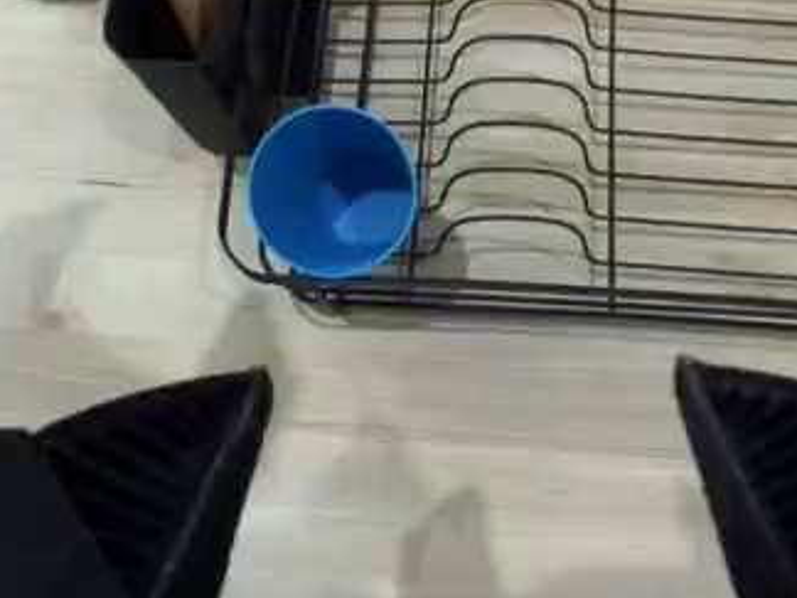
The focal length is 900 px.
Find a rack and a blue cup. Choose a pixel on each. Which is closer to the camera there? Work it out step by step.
Rack: pixel (692, 84), depth: about 53.5 cm
Blue cup: pixel (333, 178), depth: about 46.3 cm
Depths: 46.3 < 53.5
Closer to the camera: blue cup
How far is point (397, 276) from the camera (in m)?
0.487
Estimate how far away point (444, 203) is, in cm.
51.1
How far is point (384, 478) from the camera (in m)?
0.465
